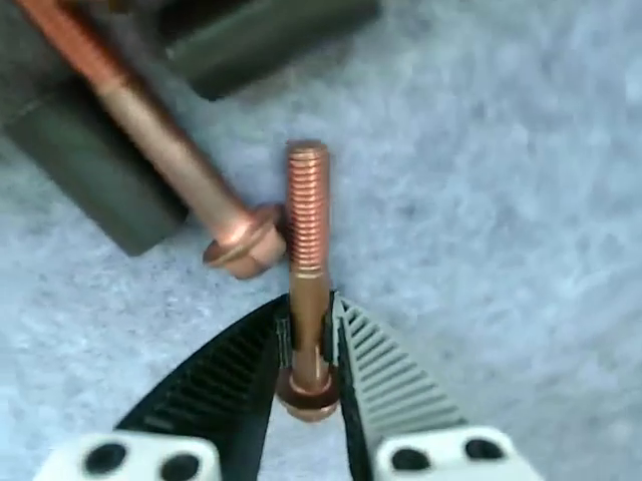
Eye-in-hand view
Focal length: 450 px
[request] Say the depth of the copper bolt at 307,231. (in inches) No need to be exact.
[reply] 4 in
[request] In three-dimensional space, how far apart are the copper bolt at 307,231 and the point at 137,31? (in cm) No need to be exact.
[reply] 5 cm
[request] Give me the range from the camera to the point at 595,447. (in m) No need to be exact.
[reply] 0.15 m
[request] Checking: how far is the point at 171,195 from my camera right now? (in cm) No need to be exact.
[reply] 9 cm
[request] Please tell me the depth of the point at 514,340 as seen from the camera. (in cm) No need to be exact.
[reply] 12 cm
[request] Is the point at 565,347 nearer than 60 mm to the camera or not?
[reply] nope
